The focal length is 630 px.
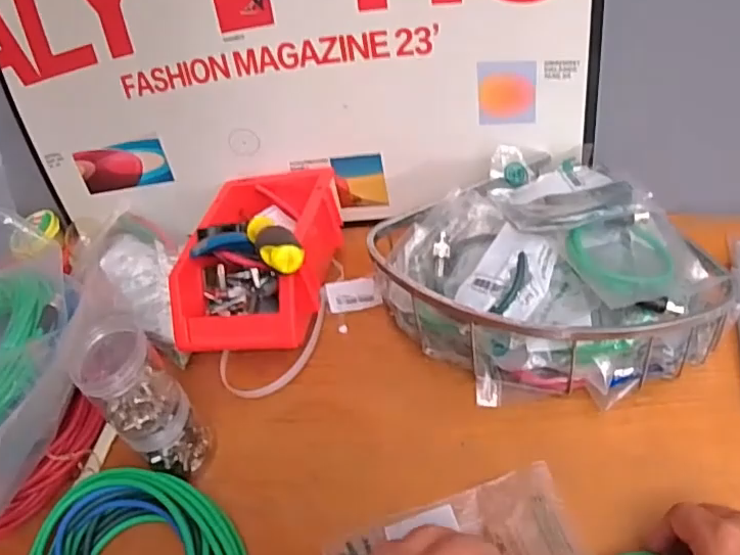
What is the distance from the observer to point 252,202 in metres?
0.639

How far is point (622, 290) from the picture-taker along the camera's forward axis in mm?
415

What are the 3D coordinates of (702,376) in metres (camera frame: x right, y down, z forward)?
(0.272, 0.080, 0.461)

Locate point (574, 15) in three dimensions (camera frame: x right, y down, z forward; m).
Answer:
(0.157, -0.221, 0.469)

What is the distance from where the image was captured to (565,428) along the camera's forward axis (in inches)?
18.02

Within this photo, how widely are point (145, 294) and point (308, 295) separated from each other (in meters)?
0.170

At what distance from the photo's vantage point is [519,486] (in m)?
0.421

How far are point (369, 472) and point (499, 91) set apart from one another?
1.122 feet

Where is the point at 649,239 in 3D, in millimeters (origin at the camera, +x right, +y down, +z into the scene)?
(225, -35, 476)

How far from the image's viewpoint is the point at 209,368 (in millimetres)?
569

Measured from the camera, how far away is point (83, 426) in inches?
20.10

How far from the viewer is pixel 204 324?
540mm

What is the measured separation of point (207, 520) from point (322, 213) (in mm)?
286

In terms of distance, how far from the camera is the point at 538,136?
56.1 cm

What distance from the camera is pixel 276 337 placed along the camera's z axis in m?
0.510
